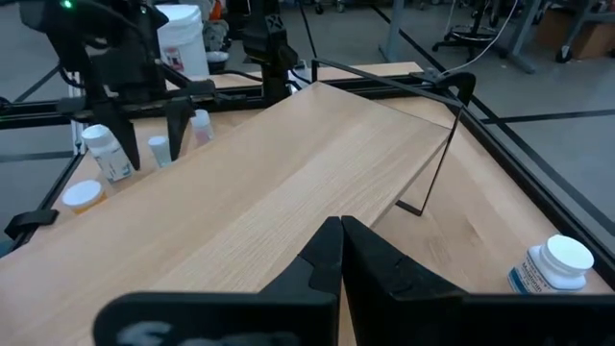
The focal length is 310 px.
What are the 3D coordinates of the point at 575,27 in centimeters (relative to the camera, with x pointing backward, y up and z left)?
(-273.2, 131.1, -237.2)

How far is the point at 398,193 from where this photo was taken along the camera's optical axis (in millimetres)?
277

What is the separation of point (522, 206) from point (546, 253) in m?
0.171

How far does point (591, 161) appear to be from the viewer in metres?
1.814

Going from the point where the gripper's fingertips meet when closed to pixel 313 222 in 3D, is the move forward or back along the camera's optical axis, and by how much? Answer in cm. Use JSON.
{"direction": "forward", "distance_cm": 14.3}

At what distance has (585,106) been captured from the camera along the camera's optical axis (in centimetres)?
227.0

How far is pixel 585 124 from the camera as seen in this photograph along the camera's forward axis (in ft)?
6.905

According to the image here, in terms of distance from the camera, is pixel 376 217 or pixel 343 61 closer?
pixel 376 217

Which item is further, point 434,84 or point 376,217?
point 434,84

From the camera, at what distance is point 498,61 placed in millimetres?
2886

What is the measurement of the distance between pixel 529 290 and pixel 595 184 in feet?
6.236

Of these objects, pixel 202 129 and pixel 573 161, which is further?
pixel 573 161

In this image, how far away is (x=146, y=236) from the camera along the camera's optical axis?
243 millimetres

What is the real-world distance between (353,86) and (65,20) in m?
0.530

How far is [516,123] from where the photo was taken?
83.09 inches

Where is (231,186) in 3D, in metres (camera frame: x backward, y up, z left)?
(-0.283, -0.011, 0.071)

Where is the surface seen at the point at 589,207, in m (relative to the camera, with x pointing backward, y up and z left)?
(-1.562, -0.165, -1.432)

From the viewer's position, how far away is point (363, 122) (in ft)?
1.186

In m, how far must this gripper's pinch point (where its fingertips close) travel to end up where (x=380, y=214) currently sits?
0.158

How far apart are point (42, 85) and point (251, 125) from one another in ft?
9.949

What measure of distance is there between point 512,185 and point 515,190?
0.013 m

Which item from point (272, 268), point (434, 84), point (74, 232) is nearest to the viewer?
point (272, 268)

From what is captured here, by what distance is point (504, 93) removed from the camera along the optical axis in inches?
95.52

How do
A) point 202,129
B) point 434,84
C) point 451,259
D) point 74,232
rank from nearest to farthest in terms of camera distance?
point 74,232, point 451,259, point 202,129, point 434,84

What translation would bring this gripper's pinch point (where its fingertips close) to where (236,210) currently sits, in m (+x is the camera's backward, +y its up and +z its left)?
(-0.154, -0.012, 0.071)

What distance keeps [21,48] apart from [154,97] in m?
3.844

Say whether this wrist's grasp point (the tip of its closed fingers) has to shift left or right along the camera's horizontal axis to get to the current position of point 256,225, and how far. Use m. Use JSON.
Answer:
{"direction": "left", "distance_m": 0.053}
